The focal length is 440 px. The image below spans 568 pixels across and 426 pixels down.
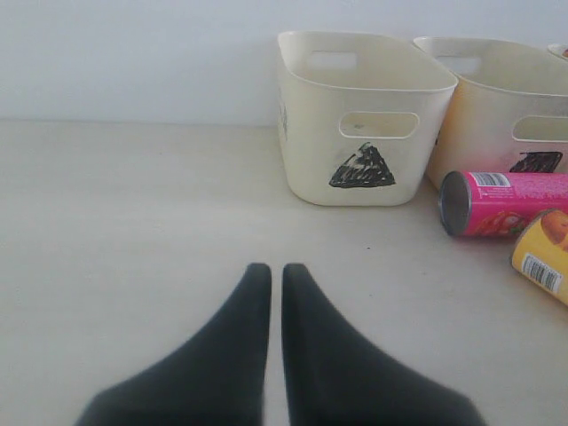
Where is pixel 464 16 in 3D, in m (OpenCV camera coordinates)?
(0.257, -0.249, 0.621)

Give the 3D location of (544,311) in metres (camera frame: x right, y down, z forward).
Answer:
(0.226, 0.101, 0.380)

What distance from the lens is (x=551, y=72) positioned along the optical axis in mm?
572

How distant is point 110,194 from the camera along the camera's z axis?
49.6 cm

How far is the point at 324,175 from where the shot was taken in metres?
0.47

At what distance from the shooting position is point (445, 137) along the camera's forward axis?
52.1 centimetres

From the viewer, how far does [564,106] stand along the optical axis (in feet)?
1.48

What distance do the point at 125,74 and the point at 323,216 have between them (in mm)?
357

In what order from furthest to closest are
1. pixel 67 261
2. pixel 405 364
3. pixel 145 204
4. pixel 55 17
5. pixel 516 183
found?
pixel 55 17 > pixel 145 204 > pixel 516 183 > pixel 67 261 > pixel 405 364

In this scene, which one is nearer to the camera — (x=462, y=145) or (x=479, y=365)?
(x=479, y=365)

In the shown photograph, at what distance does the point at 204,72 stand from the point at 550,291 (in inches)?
19.58

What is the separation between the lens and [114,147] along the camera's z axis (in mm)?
597

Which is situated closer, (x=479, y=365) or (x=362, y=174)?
(x=479, y=365)

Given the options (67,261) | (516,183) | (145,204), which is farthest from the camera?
(145,204)

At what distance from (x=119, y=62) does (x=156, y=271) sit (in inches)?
13.86

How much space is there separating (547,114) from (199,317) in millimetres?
399

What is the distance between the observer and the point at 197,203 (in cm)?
49.1

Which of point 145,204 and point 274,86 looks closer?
point 145,204

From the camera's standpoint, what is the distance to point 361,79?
25.63 inches

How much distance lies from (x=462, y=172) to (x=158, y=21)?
0.43m

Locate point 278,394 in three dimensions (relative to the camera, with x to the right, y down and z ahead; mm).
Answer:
(-3, 137, 300)

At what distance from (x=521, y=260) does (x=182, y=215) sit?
335mm

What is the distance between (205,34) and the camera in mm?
601
